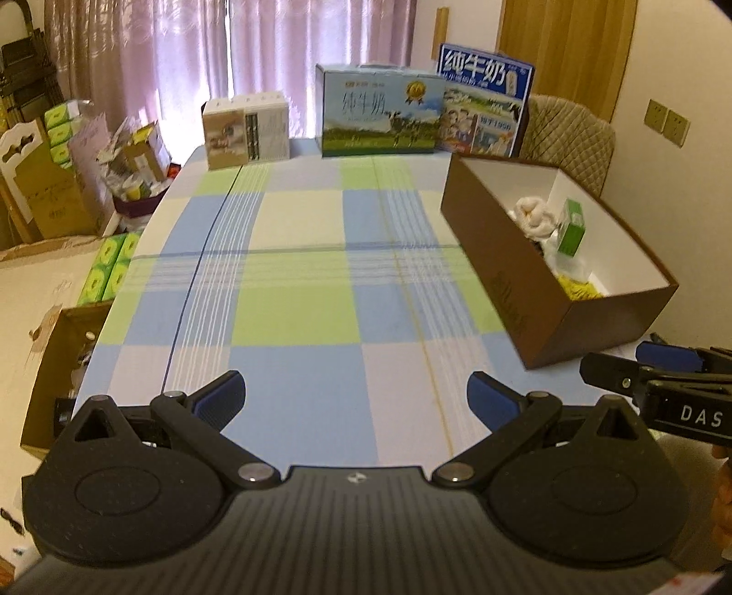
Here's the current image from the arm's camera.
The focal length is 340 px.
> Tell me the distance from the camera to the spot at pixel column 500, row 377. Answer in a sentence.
Its depth is about 0.351 meters.
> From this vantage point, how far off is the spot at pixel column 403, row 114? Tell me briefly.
Somewhere near 0.677 meters.
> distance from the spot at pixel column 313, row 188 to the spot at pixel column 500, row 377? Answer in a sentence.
I get 0.461 meters.
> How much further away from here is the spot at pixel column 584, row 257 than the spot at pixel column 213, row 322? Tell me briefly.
0.129 meters, approximately.
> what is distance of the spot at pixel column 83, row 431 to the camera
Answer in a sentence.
It's roughly 0.061 meters from the lens.
